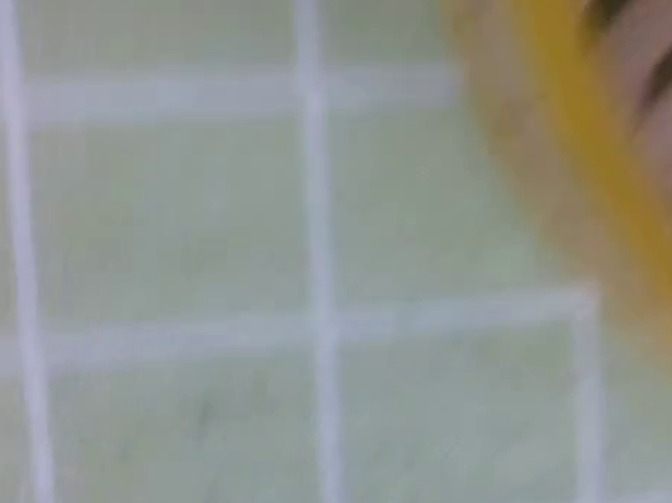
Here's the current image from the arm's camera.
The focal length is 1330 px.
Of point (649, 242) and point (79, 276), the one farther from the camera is point (79, 276).
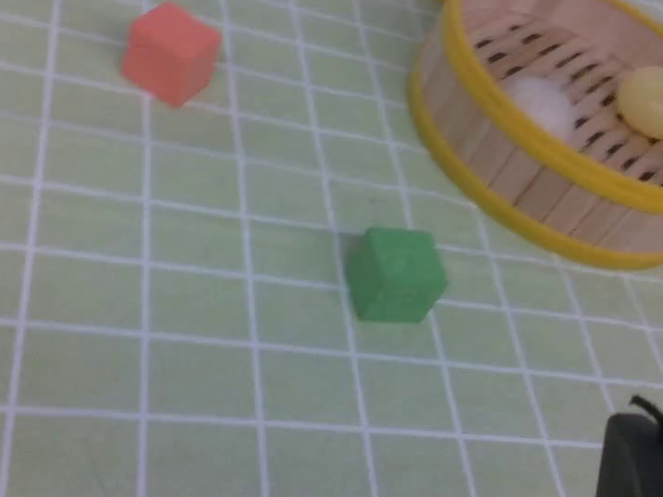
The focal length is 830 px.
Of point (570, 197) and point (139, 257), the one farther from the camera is point (570, 197).
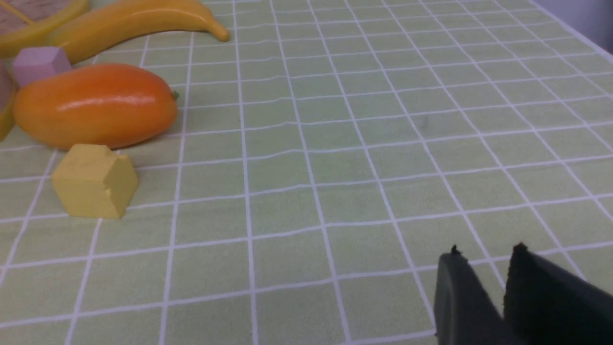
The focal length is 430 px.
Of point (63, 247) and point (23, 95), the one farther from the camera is point (23, 95).
